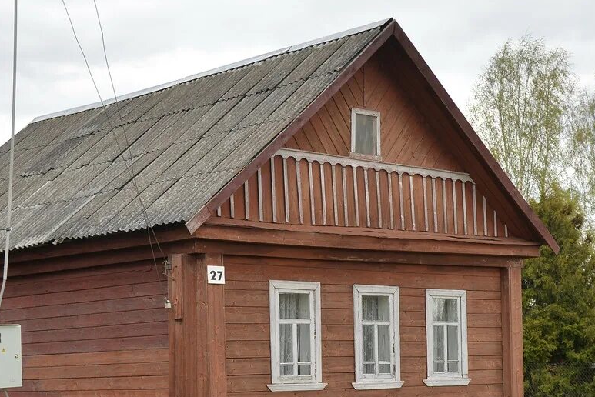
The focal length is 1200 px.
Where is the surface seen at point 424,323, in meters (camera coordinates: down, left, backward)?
(1.84, -1.87, -17.61)

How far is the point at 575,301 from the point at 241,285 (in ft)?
44.4

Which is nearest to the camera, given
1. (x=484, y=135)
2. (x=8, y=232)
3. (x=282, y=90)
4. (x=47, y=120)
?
(x=8, y=232)

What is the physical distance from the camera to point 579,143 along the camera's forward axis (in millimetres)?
43674

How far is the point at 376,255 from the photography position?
17.0 metres

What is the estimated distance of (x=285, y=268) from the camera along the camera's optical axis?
15942 millimetres

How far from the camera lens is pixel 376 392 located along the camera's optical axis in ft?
55.0

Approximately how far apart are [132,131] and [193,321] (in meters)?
6.24

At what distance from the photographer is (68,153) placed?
20606 mm

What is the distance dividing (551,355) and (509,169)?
640 inches

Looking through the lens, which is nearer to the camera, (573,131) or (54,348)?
(54,348)

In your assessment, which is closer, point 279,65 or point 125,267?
point 125,267

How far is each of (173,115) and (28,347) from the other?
4.57 m

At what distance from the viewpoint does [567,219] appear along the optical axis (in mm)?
27627

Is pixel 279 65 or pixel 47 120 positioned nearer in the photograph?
pixel 279 65

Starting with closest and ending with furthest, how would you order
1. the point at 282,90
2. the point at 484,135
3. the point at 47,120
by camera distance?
1. the point at 282,90
2. the point at 47,120
3. the point at 484,135

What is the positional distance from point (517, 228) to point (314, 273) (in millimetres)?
4246

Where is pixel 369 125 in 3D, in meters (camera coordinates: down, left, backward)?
(-1.05, -1.04, -17.40)

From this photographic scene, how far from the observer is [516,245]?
1875 cm

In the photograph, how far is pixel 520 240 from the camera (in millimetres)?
18881

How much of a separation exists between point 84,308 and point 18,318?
1744 millimetres

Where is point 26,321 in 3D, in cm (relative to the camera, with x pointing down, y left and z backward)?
(179, 393, -1750)

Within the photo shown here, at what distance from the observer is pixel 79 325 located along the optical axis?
1651cm
